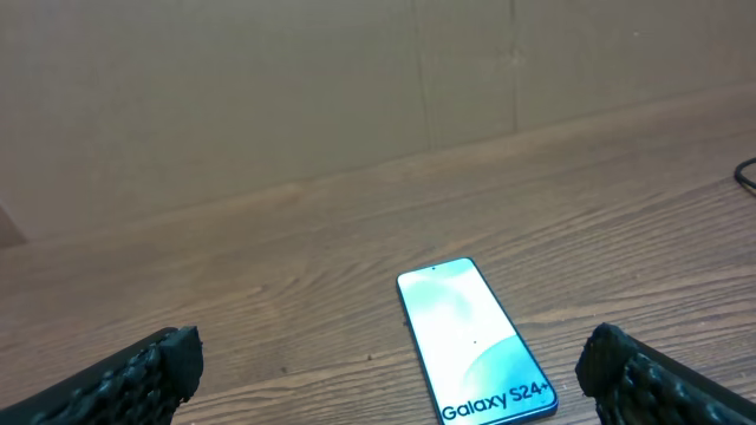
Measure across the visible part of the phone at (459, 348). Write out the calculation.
True size ≈ 7.3 cm
Edge pixels: (421, 361), (516, 331)
Size in pixels = √((516 - 421)² + (361 - 331)²) = 100 px
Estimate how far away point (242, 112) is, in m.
0.569
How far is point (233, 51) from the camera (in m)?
0.530
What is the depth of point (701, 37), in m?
0.609
